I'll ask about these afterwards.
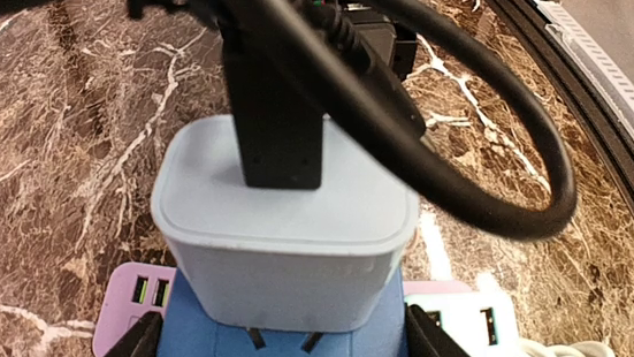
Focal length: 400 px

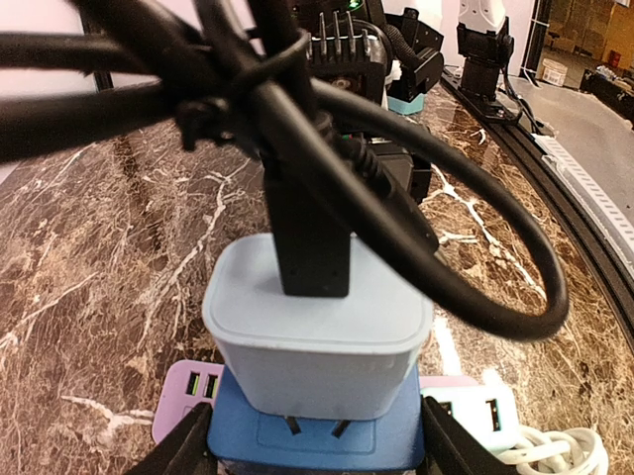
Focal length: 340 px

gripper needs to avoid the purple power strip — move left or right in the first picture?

right

